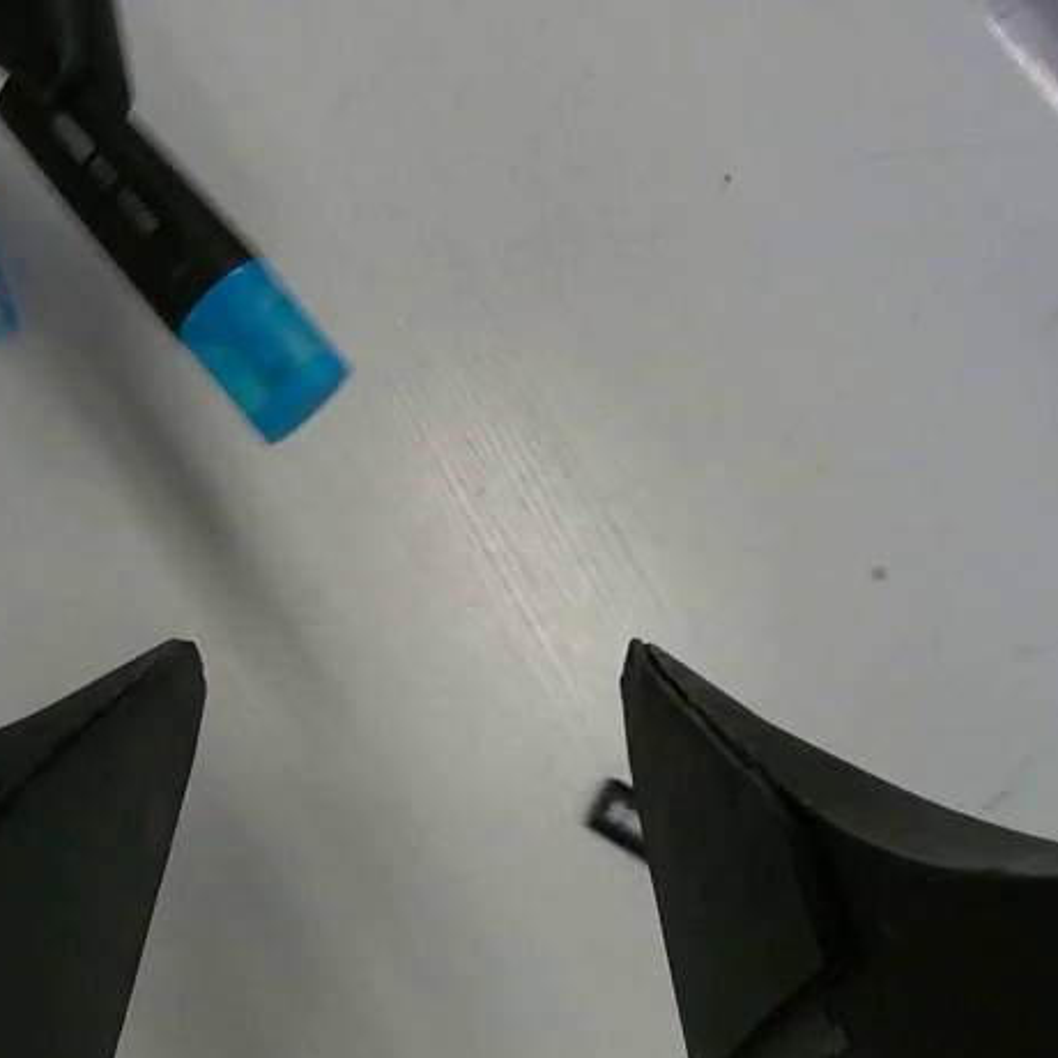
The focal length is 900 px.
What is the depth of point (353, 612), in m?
0.407
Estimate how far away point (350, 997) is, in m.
0.381
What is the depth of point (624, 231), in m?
0.440
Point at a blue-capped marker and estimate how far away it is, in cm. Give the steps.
Location: (226, 304)
Endpoints: (59, 109), (315, 410)
Size in the image = sqrt((315 - 59)^2 + (410 - 109)^2) = 395 px
Actual size: about 9.1 cm
Distance = focal length * actual size / size in the image = 900 * 9.1 / 395 = 20.7 cm
